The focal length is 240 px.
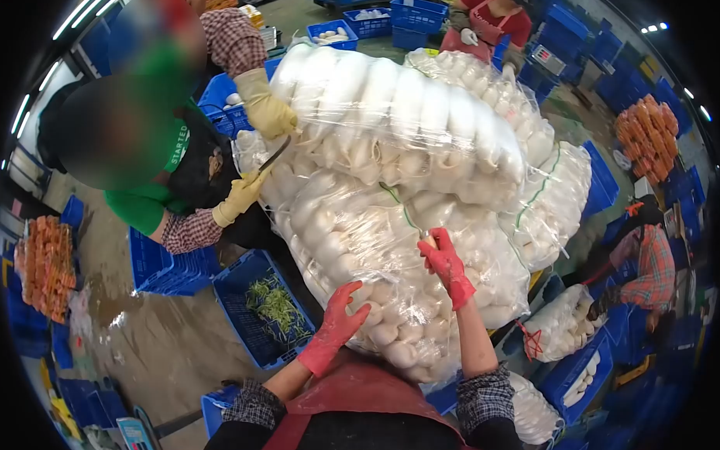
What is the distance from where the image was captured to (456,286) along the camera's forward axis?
1.324 ft

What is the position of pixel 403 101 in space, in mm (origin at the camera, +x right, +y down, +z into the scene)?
(100, -289, 496)

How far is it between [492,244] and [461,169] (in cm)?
25.5

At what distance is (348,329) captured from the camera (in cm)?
42.1

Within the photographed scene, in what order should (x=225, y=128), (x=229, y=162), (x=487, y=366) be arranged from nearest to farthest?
(x=487, y=366), (x=229, y=162), (x=225, y=128)

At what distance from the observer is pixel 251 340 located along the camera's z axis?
3.646 ft

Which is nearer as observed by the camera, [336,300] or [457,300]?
[457,300]

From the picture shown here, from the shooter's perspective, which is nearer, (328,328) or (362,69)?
(328,328)

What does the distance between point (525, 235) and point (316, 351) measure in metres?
0.68

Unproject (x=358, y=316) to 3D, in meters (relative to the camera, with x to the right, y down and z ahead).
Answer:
(-0.003, 0.178, 0.438)

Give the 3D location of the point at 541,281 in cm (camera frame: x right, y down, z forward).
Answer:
(123.2, 38.4, 123.6)

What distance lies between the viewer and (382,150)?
1.922ft

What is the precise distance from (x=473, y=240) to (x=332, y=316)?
42.9 cm

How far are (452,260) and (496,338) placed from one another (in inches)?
52.37

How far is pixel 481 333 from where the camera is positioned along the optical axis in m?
0.38

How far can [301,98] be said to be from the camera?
0.47 metres

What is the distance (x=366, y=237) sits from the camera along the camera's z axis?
0.60 meters

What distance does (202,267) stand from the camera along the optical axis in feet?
3.98

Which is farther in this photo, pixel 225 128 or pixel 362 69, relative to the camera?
pixel 225 128

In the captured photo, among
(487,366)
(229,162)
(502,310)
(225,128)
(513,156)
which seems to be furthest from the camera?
(225,128)

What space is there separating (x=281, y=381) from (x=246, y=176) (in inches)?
18.22

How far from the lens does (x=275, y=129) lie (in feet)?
1.46

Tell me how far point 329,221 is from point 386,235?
15.4cm
